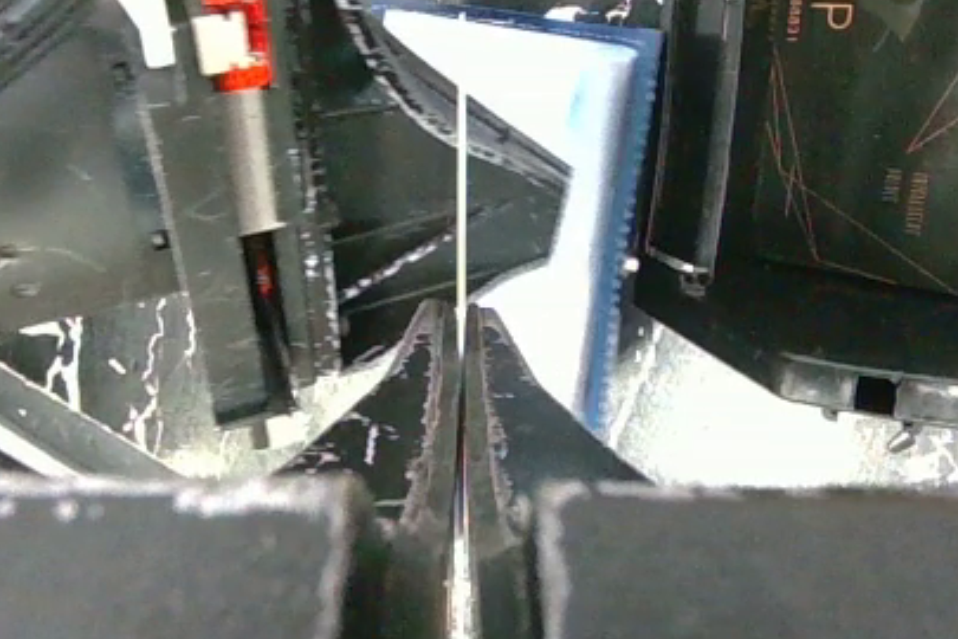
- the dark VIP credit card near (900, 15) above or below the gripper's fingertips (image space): Above.
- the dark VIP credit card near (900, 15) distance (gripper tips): 13.7 cm.
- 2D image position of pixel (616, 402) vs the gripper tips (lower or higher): Lower.
